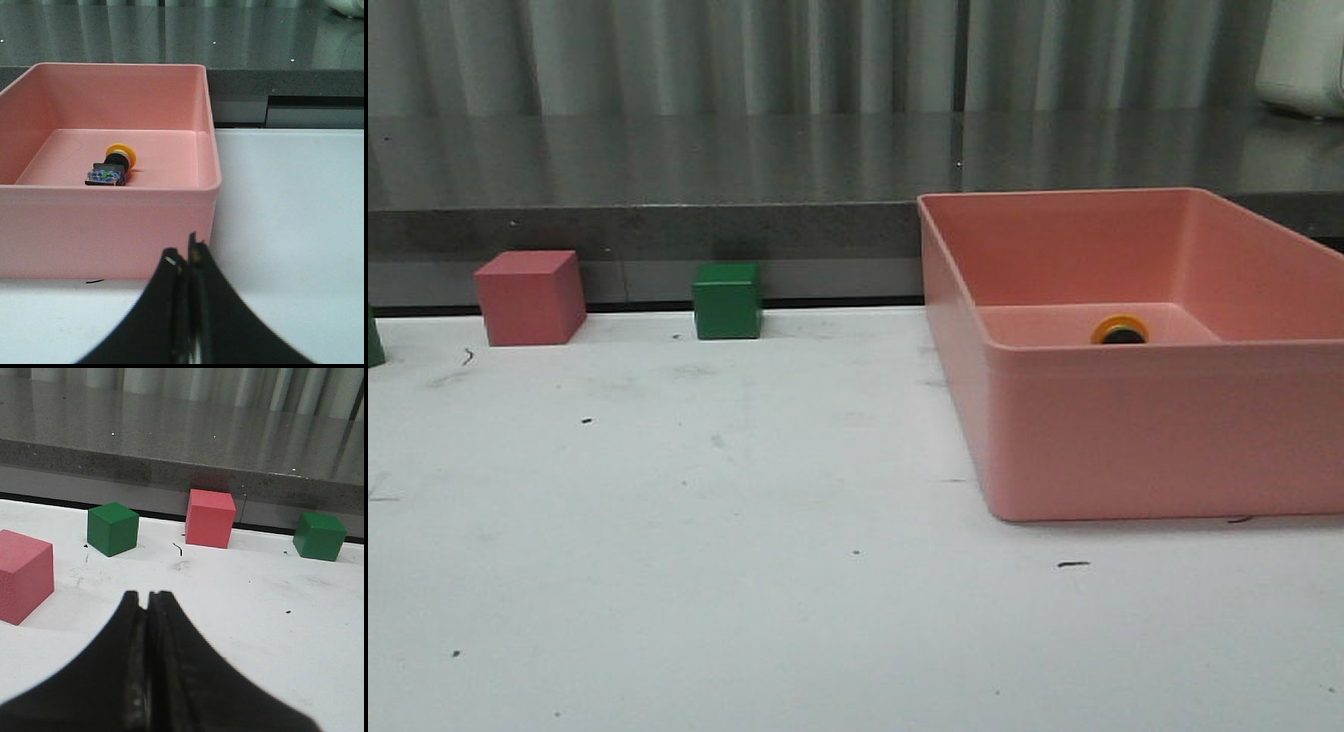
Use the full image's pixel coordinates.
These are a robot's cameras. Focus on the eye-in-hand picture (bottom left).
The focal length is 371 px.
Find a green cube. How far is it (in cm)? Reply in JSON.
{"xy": [111, 527], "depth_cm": 45.4}
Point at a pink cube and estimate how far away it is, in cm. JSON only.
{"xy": [7, 575], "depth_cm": 32.6}
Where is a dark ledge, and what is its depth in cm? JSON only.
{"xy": [152, 459], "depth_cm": 54.6}
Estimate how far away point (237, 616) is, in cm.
39.7
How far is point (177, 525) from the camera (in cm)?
57.5
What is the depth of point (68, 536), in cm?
50.8
